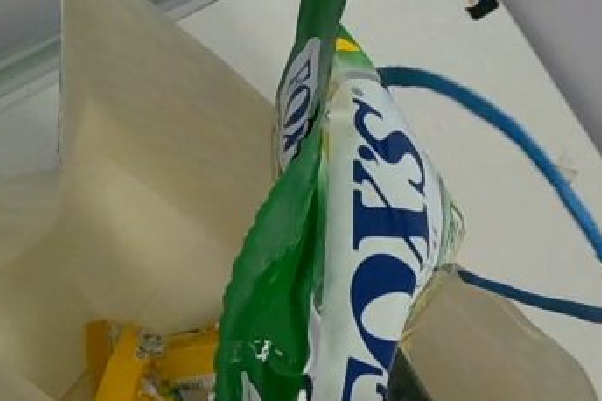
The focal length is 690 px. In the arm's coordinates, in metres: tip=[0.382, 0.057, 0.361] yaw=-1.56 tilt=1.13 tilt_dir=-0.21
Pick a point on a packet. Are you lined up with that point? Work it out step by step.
Packet: pixel (357, 230)
Going straight down, the gripper lands at: (157, 394)
Gap right in the picture: about -0.020 m (as if seen from straight overhead; perspective puts the point's pixel right of the landing spot)
Gap up in the picture: about 0.012 m
Picture right, in the arm's axes = (cos(yaw), sin(yaw)) = (cos(-1.56), sin(-1.56)) = (0.011, -1.000)
Picture up, in the arm's axes = (-sin(yaw), cos(yaw)) = (1.000, 0.011)
Move = gap right * picture right + gap up * picture up = -0.020 * (0.011, -1.000) + 0.012 * (1.000, 0.011) = (0.012, 0.020) m
Target = tip + move = (0.382, 0.057) + (0.012, 0.020) = (0.394, 0.077) m
Distance to move = sqrt(0.012^2 + 0.020^2) = 0.023 m
Lined up (within 0.02 m)? 0.023 >= 0.02, so no
